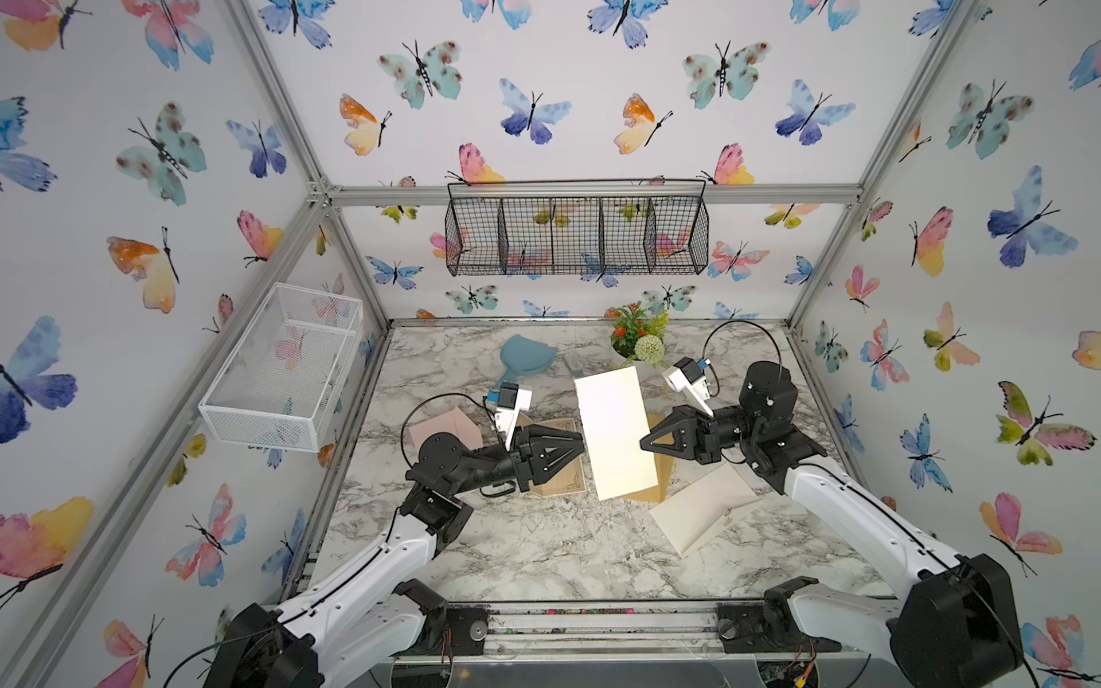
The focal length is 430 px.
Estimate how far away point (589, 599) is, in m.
0.793
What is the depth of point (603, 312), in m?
1.267
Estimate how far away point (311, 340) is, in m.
0.932
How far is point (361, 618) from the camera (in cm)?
48.4
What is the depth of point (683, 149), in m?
0.905
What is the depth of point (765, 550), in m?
0.848
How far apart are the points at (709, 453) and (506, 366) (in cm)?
64.8
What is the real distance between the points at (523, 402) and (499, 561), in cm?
40.6
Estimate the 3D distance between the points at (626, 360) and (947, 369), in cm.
57.8
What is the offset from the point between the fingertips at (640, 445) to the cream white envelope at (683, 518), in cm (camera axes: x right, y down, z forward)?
12.8, 19.3, 23.8
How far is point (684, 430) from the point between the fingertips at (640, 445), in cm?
6.8
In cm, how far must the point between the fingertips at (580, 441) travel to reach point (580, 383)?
8.7
